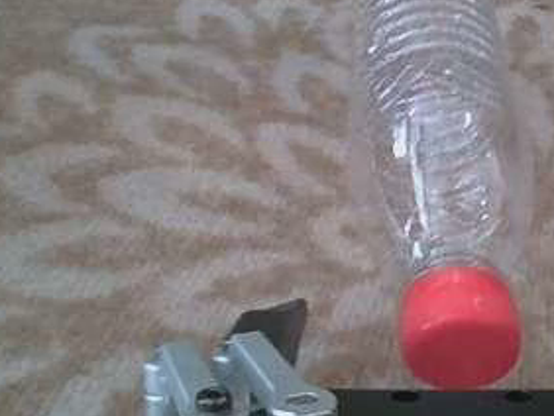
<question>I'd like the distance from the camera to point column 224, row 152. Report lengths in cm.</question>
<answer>31 cm</answer>
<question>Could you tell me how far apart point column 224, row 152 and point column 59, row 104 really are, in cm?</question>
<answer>8 cm</answer>
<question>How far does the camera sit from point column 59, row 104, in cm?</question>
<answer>34 cm</answer>
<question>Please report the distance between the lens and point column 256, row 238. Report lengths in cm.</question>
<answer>28 cm</answer>
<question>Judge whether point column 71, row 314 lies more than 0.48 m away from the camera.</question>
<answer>No</answer>
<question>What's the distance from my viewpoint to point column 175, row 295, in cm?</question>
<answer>26 cm</answer>
